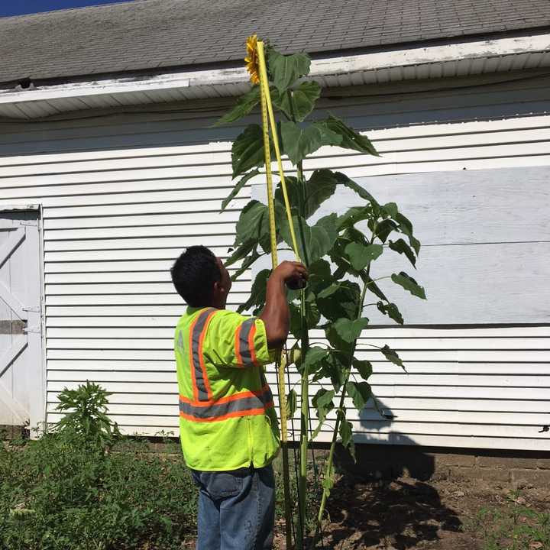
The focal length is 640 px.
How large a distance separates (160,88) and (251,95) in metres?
2.90

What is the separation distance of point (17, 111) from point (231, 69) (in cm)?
225

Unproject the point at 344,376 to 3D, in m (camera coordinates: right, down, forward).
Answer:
(0.37, 0.53, 3.32)

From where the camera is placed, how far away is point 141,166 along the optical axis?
19.9 feet

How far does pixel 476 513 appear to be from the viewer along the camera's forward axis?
15.1ft

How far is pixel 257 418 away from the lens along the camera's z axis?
267 centimetres

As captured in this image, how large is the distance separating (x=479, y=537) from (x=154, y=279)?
3.52 m

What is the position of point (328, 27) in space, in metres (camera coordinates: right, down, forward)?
(0.54, -2.47, 6.33)

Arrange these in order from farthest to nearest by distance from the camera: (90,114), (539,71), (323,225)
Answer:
(90,114) > (539,71) > (323,225)

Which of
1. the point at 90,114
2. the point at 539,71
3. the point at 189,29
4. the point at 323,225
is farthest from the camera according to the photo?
the point at 189,29

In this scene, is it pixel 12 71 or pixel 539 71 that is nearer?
pixel 539 71

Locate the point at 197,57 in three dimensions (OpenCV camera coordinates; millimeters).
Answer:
(-705, -1975, 5773)

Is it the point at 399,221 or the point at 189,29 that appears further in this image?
the point at 189,29

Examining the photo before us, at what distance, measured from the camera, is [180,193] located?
597 cm

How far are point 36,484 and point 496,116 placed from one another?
4.66m

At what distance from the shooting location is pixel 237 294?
5.81 m

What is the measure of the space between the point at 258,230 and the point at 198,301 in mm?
479

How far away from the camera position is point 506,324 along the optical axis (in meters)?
5.30

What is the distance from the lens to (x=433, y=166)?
5434 mm

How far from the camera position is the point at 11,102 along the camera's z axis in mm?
5988

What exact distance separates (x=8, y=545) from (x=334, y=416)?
9.62 ft

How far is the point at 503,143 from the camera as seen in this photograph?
5.31 metres
